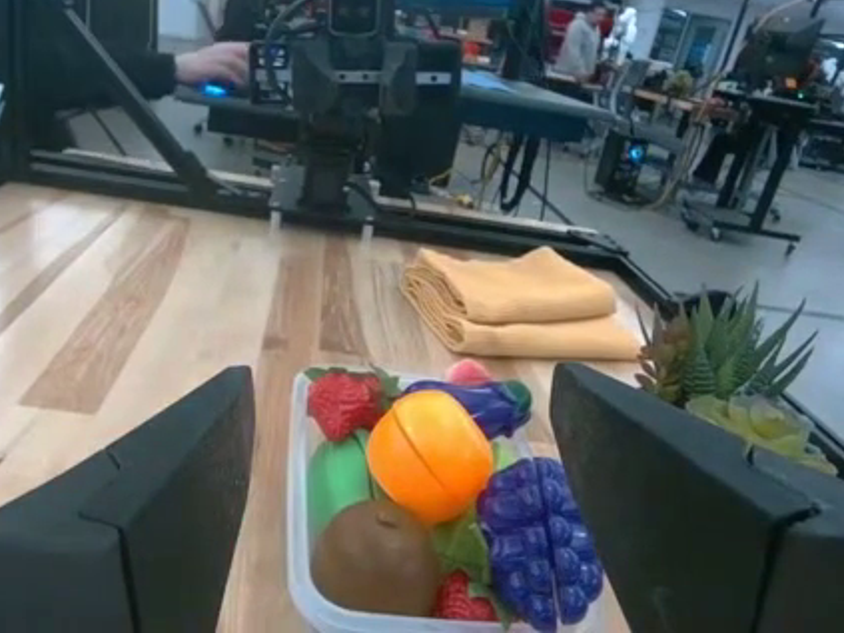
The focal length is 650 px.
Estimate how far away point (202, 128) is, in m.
1.099
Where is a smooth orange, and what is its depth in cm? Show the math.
Location: (427, 444)
Opposite edges: (387, 413), (474, 499)
Size in pixels = sqrt((474 - 387)**2 + (499 - 413)**2) = 122 px
True size ~ 4.9 cm
Depth = focal length * true size / size in pixels = 650 * 4.9 / 122 = 26.1 cm
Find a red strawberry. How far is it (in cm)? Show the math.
Location: (344, 404)
Opposite edges: (346, 374), (346, 436)
Size in pixels = 436 - 374 = 62 px
True size ~ 3.1 cm
Depth = focal length * true size / size in pixels = 650 * 3.1 / 62 = 32.5 cm
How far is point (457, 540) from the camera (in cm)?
26.2
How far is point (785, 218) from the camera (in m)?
4.899
